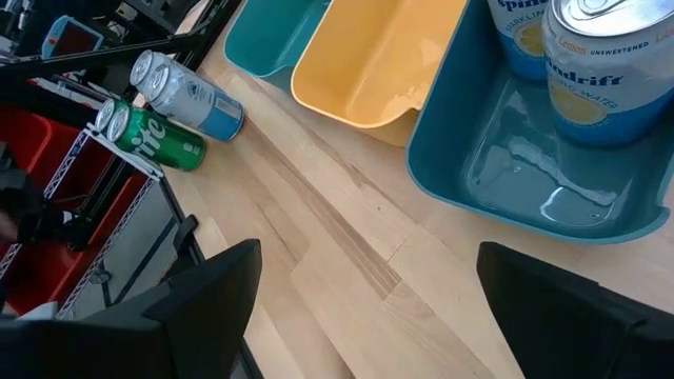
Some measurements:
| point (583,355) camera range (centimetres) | 6.7 |
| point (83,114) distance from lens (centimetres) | 57.7 |
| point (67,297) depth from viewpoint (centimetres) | 179.5 |
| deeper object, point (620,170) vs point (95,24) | point (95,24) |
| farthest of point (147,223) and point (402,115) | point (147,223) |
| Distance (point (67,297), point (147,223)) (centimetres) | 57.3 |
